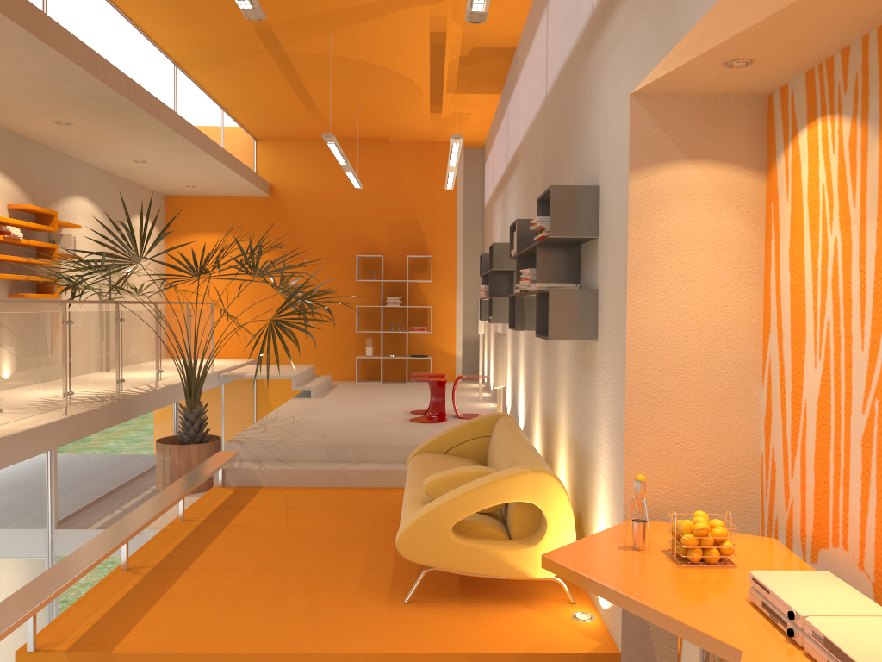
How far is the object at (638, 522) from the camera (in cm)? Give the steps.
Endpoints: (637, 474), (637, 550)
Actual span ≈ 28.8 cm
Apparent span = 550 - 474 = 76 px
Focal length ≈ 760 px
Depth = focal length · actual span / apparent span = 760 · 28.8 / 76 = 288.0 cm
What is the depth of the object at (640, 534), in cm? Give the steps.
Endpoints: (639, 518), (639, 550)
Actual span ≈ 12.2 cm
Apparent span = 550 - 518 = 32 px
Depth = focal length · actual span / apparent span = 760 · 12.2 / 32 = 289.8 cm
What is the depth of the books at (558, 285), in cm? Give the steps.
Endpoints: (530, 286), (579, 285)
Actual span ≈ 26.6 cm
Apparent span = √((579 - 530)² + (286 - 285)²) = 49 px
Depth = focal length · actual span / apparent span = 760 · 26.6 / 49 = 412.6 cm
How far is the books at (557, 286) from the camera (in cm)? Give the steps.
Endpoints: (529, 287), (579, 285)
Actual span ≈ 26.8 cm
Apparent span = √((579 - 529)² + (287 - 285)²) = 50 px
Depth = focal length · actual span / apparent span = 760 · 26.8 / 50 = 407.4 cm
